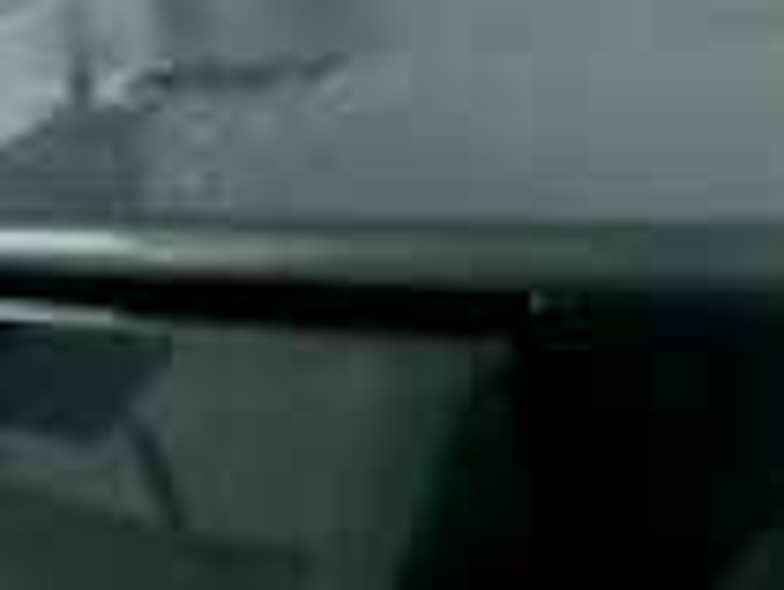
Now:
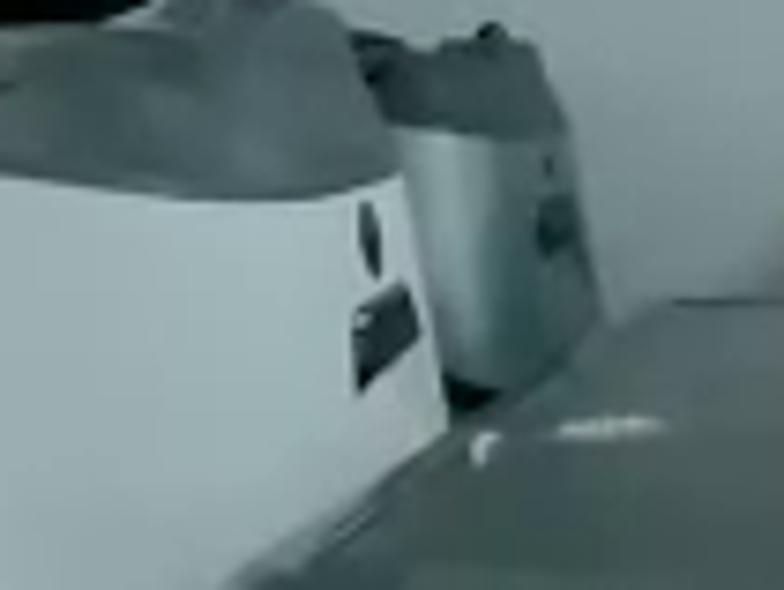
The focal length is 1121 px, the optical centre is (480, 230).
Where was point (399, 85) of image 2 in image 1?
out of view
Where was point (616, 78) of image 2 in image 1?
out of view
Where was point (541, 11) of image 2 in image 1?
out of view
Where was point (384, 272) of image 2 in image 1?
out of view
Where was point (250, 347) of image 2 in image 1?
out of view
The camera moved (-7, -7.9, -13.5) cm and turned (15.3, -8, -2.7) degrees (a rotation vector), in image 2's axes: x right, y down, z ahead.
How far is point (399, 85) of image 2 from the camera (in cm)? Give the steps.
Same point in image 1: out of view, so can't triangulate
Estimated depth ≈ 122.2 cm
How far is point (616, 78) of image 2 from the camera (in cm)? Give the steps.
Same point in image 1: out of view, so can't triangulate
Estimated depth ≈ 168.0 cm
